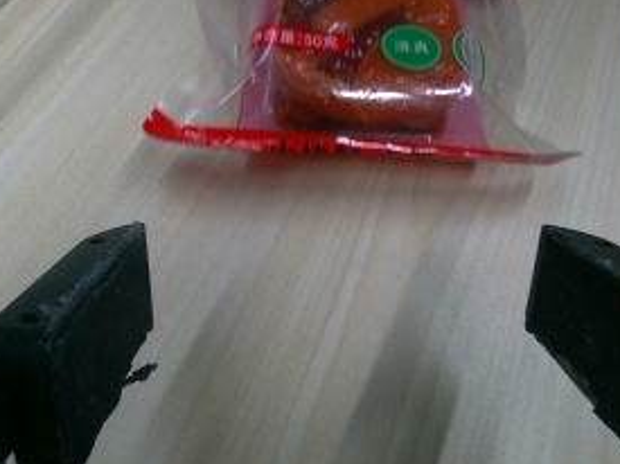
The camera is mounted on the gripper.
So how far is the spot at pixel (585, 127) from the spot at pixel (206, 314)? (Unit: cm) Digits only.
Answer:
13.4
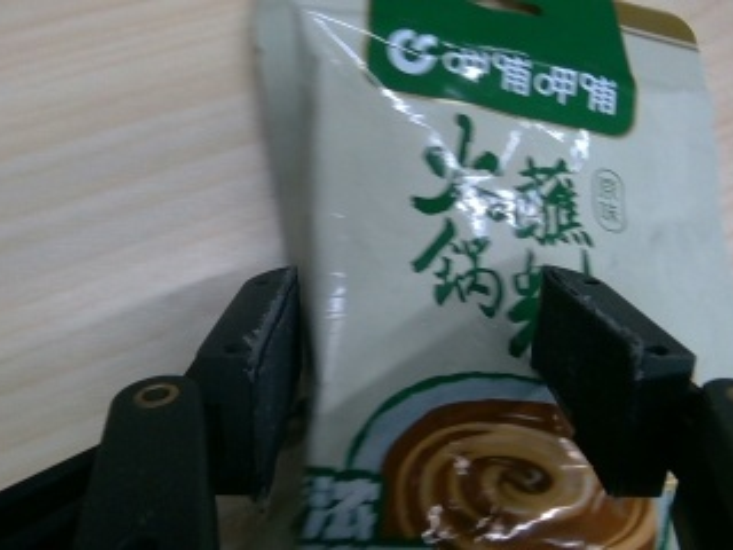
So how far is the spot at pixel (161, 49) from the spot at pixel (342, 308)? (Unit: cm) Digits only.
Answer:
9.3
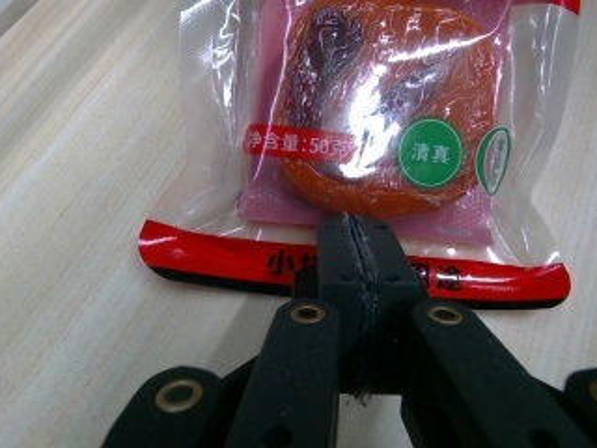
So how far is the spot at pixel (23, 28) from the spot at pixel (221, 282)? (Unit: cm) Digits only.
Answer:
11.1
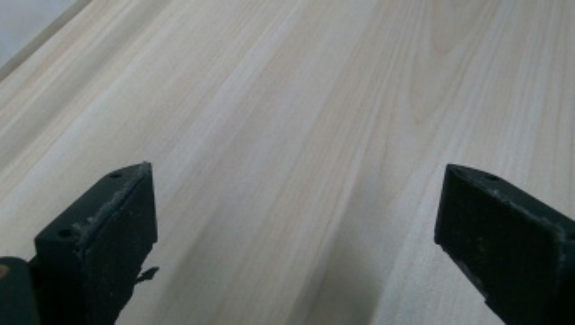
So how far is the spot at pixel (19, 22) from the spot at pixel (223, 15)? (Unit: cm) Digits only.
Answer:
8.4
